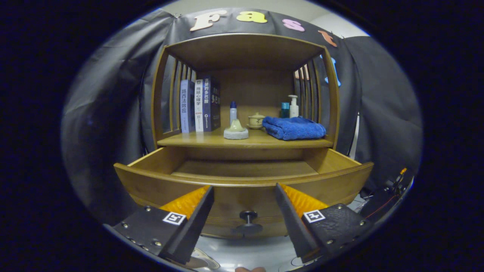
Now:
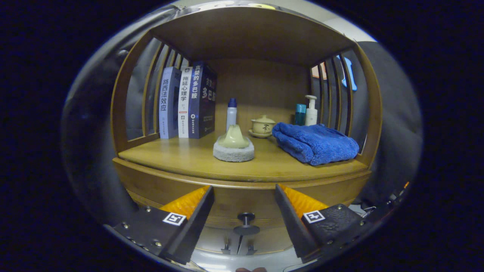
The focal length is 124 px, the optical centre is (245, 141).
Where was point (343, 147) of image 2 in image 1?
[307, 128]
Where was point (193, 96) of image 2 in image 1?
[205, 101]
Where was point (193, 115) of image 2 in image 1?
[206, 115]
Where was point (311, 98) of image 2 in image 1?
[293, 97]
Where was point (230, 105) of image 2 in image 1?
[231, 107]
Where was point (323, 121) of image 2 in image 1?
[303, 114]
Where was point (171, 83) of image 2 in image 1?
[188, 92]
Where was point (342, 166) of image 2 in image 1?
[309, 141]
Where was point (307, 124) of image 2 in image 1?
[290, 117]
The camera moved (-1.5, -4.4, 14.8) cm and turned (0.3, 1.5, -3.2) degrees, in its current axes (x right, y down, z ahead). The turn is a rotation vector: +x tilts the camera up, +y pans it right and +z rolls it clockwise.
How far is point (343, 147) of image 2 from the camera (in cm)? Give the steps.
Same point in image 1: (307, 128)
Lens distortion: too large to triangulate
Depth by eye ≈ 18.3 cm
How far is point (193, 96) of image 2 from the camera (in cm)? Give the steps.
Same point in image 1: (205, 101)
Lens distortion: too large to triangulate
Depth by eye ≈ 30.4 cm
